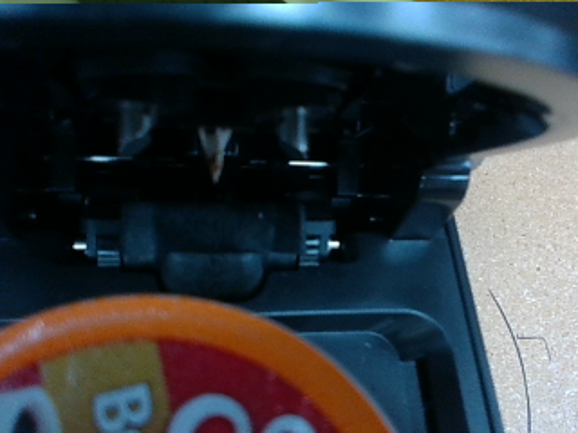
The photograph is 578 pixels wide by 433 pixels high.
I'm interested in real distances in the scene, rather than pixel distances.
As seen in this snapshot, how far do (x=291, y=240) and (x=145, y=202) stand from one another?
25 millimetres

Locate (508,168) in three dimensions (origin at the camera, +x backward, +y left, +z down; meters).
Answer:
(-0.489, -0.185, -0.042)

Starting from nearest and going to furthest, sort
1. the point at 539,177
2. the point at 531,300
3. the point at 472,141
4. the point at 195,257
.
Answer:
the point at 472,141, the point at 195,257, the point at 531,300, the point at 539,177

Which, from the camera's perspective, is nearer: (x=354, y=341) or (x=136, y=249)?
(x=136, y=249)

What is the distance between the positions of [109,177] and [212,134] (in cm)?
6.8

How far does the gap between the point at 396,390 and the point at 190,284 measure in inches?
2.03

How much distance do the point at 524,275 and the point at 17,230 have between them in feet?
1.332

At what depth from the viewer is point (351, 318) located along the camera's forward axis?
0.123m

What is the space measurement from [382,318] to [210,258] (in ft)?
0.134

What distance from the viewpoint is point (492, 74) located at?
39 mm

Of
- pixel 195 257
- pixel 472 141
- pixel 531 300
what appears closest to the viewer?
pixel 472 141

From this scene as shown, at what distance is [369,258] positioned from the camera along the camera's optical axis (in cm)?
12.8

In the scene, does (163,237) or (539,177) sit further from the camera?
(539,177)

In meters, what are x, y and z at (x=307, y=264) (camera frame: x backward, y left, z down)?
(-0.125, -0.002, 0.011)

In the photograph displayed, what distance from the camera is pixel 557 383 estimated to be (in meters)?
0.406

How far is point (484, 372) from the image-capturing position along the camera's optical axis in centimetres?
11.9

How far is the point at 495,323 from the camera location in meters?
0.420

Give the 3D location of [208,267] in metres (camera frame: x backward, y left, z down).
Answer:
(-0.115, 0.019, 0.011)

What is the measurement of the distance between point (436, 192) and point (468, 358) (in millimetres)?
37

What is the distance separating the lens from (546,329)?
1.392 feet

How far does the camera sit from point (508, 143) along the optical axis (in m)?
0.078

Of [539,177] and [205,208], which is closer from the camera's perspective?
[205,208]

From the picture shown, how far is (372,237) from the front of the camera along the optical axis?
131mm
